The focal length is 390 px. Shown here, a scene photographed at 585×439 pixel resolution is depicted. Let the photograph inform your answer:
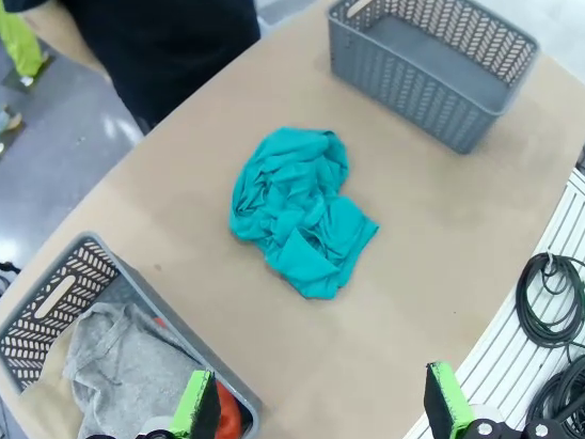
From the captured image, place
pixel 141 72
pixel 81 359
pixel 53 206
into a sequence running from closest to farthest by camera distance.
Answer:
pixel 81 359
pixel 141 72
pixel 53 206

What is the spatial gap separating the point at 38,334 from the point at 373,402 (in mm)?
460

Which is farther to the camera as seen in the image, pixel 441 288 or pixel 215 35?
pixel 215 35

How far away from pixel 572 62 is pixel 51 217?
2502 millimetres

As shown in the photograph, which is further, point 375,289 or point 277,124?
point 277,124

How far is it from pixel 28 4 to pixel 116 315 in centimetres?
45.1

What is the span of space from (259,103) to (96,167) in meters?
1.274

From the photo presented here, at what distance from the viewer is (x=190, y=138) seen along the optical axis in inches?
23.26

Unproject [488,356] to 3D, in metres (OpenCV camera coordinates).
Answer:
(0.342, 0.239, 0.589)

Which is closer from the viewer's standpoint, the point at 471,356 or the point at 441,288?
the point at 441,288

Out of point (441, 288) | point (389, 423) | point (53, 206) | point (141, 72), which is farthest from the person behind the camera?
point (53, 206)

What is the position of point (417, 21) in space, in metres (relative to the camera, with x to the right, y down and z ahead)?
(0.232, -0.371, 0.635)

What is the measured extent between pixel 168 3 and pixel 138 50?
0.101 meters

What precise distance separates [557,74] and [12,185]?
218.2 cm

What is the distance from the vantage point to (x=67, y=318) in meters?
0.477

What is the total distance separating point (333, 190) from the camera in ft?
1.739

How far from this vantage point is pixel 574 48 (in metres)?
1.309

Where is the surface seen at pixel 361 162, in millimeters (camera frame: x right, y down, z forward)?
(101, -84, 563)

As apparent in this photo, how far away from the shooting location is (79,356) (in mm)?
333

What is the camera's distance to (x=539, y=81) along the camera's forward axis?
617mm

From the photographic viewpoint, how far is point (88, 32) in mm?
541

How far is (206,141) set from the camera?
58.8 centimetres

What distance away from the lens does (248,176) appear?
1.736ft
